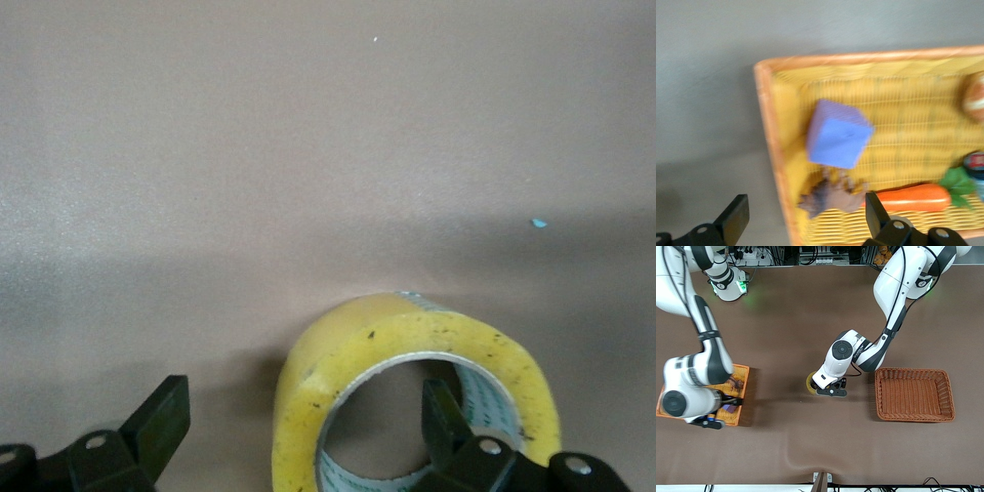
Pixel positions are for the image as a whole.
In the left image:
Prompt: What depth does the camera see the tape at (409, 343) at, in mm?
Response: That's 138 mm.

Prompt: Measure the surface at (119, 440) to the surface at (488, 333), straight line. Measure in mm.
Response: Approximately 121 mm.

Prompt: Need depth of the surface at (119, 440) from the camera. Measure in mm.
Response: 108 mm, roughly.

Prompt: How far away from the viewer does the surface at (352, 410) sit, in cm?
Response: Approximately 18.7 cm.

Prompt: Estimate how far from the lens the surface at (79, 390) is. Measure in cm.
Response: Somewhere near 17.2 cm.

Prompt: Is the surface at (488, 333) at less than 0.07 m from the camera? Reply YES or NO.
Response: NO

